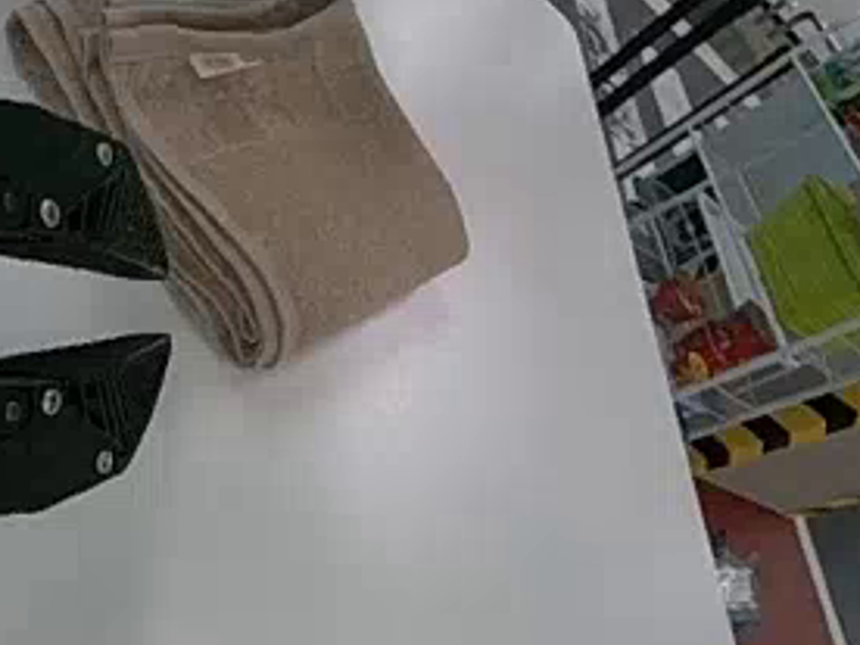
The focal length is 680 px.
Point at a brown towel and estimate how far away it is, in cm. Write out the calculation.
Location: (232, 79)
Edge pixels: (168, 2), (339, 327)
Apparent size = √((339 - 168)² + (327 - 2)²) = 367 px
Real size ≈ 19.4 cm
Distance = focal length × real size / apparent size = 680 × 19.4 / 367 = 35.9 cm
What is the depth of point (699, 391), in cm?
161.0
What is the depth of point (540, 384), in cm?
46.4
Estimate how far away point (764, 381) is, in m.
1.734
